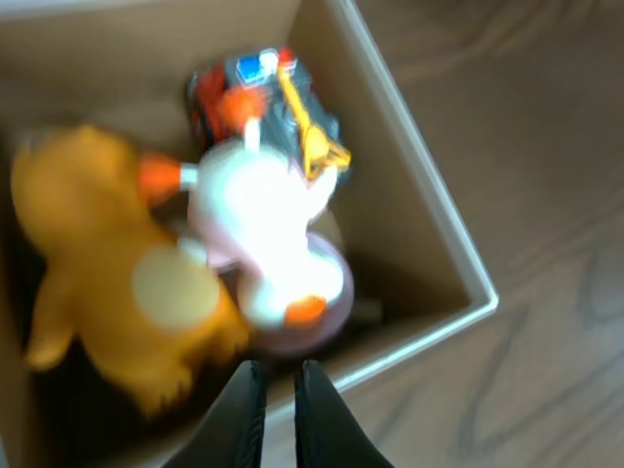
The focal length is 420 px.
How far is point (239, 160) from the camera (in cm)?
18.2
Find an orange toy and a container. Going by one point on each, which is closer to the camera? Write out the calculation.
Orange toy: pixel (130, 297), depth ≈ 16.9 cm
Container: pixel (3, 66), depth ≈ 19.8 cm
Comparison: 16.9 < 19.8
Closer to the camera: orange toy
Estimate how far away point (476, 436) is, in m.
0.26
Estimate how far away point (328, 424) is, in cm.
6.4
